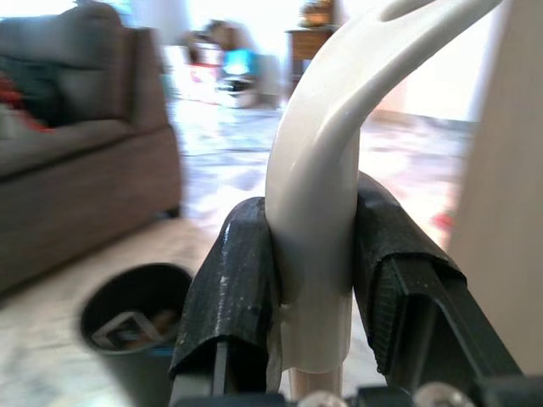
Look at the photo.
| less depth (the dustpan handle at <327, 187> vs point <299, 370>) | the dustpan handle at <327, 187> |
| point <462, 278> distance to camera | 2.8 inches |
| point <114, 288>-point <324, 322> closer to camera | point <324, 322> |
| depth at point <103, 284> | 33.4 inches |
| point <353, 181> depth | 2.7 inches |
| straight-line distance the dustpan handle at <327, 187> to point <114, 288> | 36.3 inches |
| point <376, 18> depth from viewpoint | 2.4 inches |
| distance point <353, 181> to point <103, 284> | 36.1 inches |
